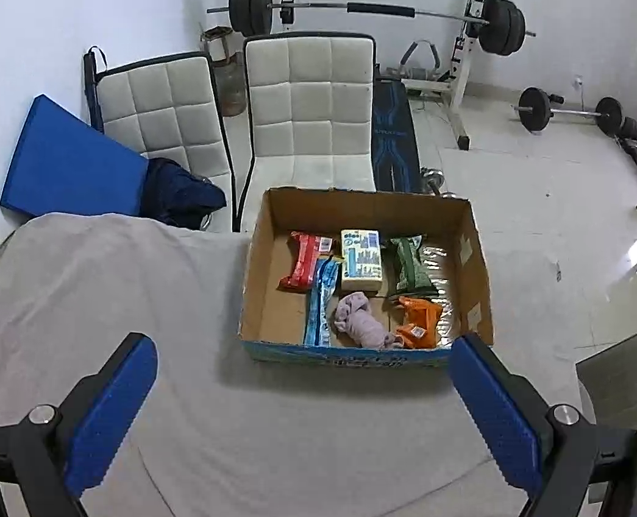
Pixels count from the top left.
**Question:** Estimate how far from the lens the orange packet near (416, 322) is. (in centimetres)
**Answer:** about 51.3 cm

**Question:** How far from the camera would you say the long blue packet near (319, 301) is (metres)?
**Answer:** about 0.532 m

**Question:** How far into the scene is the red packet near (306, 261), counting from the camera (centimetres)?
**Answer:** about 56.7 cm

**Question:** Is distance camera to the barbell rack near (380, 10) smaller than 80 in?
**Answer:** yes

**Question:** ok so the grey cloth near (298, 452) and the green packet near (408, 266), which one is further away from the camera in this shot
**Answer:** the green packet

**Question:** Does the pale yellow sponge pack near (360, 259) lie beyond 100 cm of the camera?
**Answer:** no

